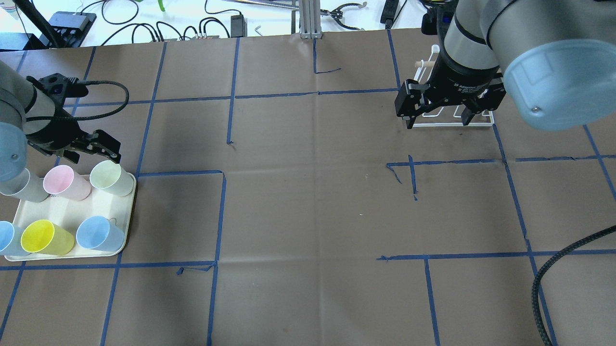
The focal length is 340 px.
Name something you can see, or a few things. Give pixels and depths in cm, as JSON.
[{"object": "pink cup", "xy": [60, 179], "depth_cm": 86.3}, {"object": "yellow cup", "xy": [43, 236], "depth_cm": 80.7}, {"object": "aluminium frame post", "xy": [310, 28], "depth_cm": 103.2}, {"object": "metal grabber tool", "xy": [337, 13], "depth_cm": 121.1}, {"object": "black power adapter", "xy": [238, 23], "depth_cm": 121.7}]
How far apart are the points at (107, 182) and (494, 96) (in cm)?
87.8
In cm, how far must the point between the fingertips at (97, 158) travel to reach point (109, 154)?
7.3
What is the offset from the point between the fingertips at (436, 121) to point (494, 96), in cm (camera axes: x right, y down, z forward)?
5.3, -2.4, -8.3
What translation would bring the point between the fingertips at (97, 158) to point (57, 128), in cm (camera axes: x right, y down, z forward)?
2.6, -4.6, -14.6
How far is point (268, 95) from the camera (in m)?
0.99
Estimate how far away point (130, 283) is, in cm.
78.8
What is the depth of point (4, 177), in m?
0.43
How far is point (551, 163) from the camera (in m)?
0.85
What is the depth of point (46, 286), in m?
0.80
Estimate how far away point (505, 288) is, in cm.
74.0
